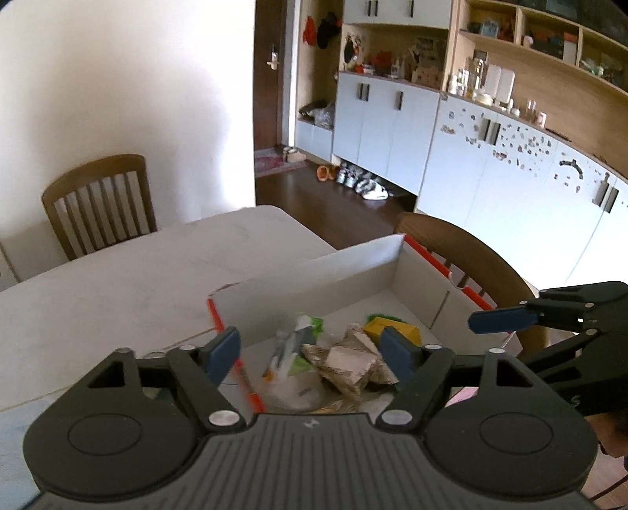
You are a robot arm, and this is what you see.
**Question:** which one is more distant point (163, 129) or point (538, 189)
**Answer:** point (538, 189)

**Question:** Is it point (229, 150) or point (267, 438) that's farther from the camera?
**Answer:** point (229, 150)

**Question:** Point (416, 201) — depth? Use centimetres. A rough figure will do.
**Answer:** about 197 centimetres

